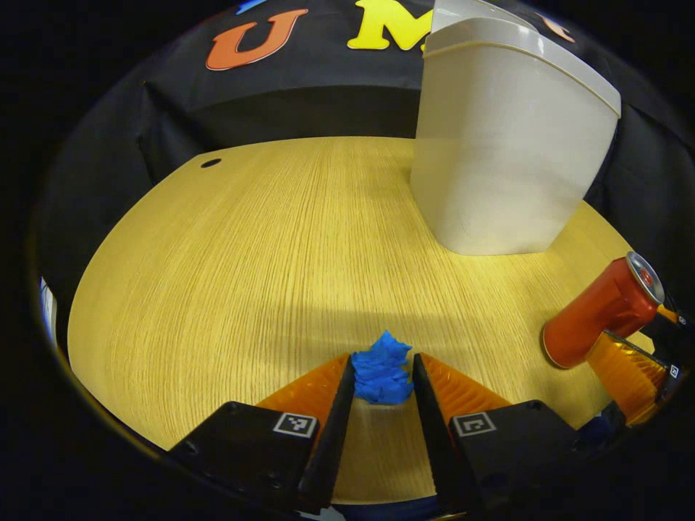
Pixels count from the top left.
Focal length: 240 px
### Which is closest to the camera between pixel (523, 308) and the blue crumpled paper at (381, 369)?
The blue crumpled paper at (381, 369).

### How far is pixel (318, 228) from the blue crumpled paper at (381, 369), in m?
0.171 m.

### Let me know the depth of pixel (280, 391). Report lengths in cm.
9.0 cm.

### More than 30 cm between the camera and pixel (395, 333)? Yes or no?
No.

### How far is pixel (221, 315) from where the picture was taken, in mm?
158 mm.

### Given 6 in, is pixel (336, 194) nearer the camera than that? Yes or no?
No.

